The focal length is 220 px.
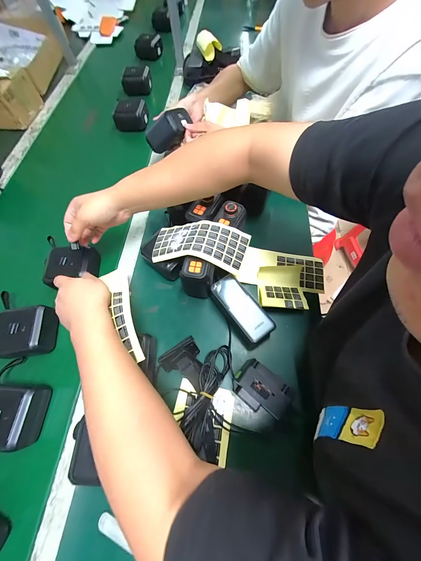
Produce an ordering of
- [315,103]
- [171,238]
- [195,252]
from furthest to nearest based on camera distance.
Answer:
1. [315,103]
2. [171,238]
3. [195,252]

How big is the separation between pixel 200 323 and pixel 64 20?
1659mm

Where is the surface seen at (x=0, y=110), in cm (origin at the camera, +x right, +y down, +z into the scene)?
(-63.2, -51.2, 65.3)

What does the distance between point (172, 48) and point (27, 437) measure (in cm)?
130.1

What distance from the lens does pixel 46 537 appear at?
1.015 ft

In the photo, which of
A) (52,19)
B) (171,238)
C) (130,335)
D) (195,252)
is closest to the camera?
(130,335)

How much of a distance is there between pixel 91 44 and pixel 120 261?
119.7 cm

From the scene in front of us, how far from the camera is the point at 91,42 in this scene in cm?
98.4

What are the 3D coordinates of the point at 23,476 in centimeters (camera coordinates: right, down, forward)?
(-32.8, 34.6, 38.2)

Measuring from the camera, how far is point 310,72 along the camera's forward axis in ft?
1.553

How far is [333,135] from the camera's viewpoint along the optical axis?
243 mm

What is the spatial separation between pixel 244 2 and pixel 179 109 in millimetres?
1470

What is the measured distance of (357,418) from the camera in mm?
208

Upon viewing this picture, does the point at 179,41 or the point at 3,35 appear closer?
the point at 179,41

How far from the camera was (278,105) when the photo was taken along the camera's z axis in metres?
0.712

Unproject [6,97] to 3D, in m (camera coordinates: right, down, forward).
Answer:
(-0.603, -0.541, 0.640)

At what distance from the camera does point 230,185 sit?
1.215ft

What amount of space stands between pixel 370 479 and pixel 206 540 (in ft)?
0.400

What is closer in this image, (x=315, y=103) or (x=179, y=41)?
(x=315, y=103)

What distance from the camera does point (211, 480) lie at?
18.8 centimetres

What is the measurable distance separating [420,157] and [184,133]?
47.7cm

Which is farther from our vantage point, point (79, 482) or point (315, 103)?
point (315, 103)

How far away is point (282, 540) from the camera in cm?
13.3
